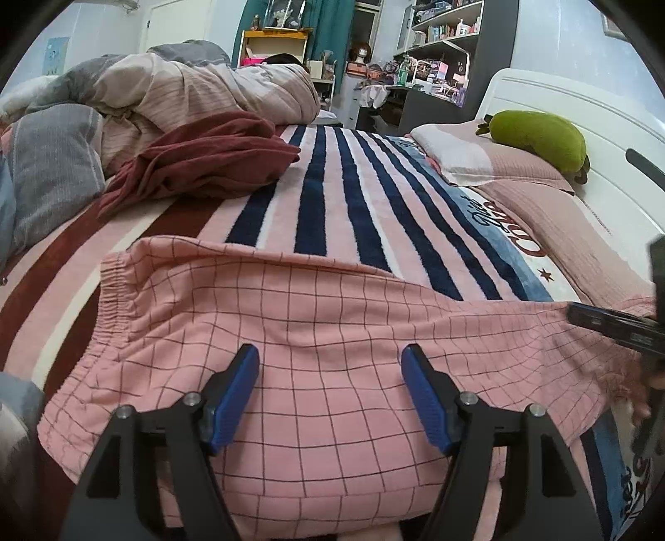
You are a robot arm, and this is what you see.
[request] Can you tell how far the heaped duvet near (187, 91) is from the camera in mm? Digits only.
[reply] 347
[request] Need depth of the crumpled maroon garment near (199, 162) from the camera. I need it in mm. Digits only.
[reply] 242
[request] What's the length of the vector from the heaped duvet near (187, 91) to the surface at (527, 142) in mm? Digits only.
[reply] 903
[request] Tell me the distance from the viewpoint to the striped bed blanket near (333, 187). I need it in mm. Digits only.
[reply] 395
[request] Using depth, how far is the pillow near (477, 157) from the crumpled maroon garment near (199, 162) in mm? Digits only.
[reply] 658
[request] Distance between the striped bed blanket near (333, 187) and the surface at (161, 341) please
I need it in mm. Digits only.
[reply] 350
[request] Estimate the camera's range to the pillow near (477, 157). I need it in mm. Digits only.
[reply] 548
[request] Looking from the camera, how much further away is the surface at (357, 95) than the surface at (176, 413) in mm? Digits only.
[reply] 2025
